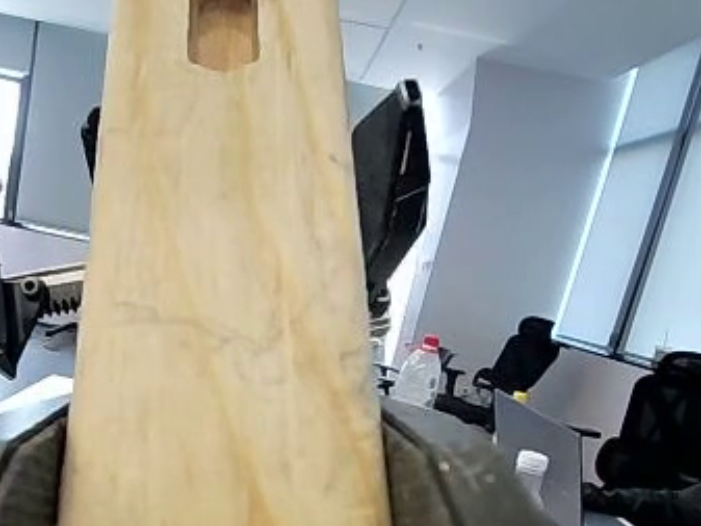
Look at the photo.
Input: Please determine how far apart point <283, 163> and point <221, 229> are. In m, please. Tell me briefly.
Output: 0.014 meters
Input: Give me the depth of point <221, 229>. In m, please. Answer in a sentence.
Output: It's about 0.090 meters away.
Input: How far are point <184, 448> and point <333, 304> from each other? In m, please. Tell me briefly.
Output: Around 0.030 meters.
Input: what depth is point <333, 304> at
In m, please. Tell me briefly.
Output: Depth: 0.091 meters.
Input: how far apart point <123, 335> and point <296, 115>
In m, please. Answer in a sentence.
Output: I'd say 0.042 meters.
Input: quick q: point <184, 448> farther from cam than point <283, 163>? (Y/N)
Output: N
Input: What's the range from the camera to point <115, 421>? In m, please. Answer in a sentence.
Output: It's roughly 0.074 meters from the lens.
